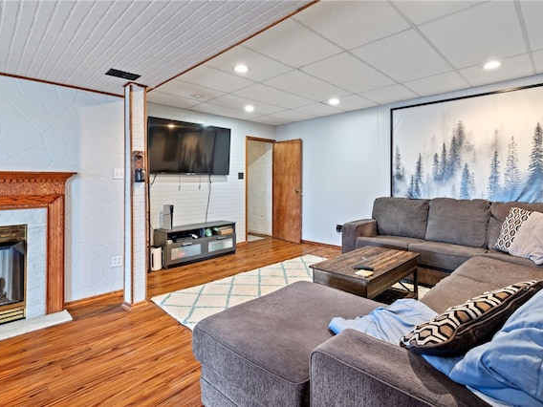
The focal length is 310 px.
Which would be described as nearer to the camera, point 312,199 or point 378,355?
point 378,355

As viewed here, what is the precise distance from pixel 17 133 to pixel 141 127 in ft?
3.25

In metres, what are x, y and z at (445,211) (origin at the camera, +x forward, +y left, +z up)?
(3.72, -2.09, -0.10)

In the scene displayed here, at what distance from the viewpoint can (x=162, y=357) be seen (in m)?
2.09

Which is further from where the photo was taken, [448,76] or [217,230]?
[217,230]

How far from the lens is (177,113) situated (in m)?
4.66

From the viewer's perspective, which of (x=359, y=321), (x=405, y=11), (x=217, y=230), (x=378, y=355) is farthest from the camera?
(x=217, y=230)

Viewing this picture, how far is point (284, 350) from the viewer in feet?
4.17

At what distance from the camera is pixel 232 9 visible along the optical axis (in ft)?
5.40

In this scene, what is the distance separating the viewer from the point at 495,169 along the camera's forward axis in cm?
371

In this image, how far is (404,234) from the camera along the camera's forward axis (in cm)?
397

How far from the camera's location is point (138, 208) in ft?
9.62

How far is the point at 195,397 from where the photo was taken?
171 cm

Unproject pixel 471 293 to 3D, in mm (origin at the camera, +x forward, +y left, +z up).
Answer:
(1989, -1286, -581)

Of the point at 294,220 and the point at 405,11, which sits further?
the point at 294,220

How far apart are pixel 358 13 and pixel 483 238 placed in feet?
8.88

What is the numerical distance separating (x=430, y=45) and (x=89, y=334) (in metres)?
3.65

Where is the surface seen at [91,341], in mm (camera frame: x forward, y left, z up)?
(2298, 1352, -1037)

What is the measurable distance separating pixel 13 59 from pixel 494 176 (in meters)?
4.86

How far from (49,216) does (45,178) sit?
0.34m

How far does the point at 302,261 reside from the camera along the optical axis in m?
4.52

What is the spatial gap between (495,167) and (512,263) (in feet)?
4.97

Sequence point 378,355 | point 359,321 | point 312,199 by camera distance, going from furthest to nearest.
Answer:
point 312,199
point 359,321
point 378,355
